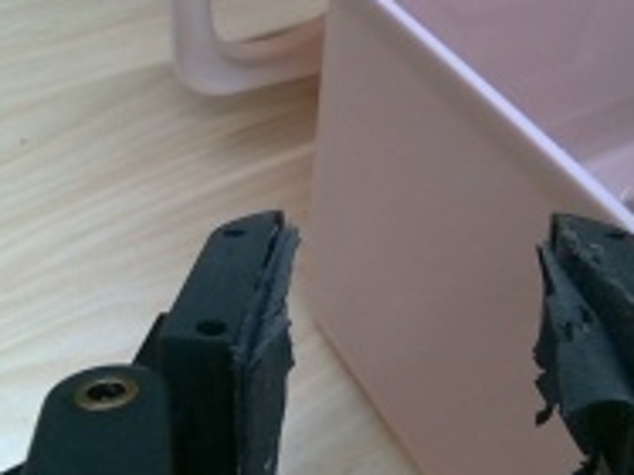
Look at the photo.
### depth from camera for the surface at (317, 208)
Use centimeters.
21.4 cm.

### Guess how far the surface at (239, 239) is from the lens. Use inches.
3.8 in.

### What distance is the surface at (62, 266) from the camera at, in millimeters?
251 mm.

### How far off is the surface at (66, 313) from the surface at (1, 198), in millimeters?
59 mm.

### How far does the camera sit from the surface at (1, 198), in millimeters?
269 mm.

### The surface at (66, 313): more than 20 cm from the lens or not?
Yep.

